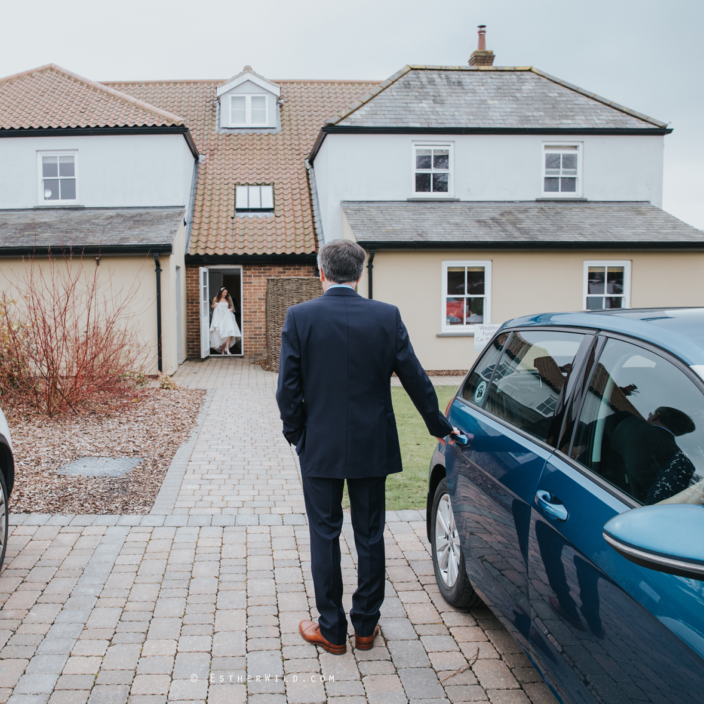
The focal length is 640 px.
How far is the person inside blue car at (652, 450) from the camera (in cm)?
204.5
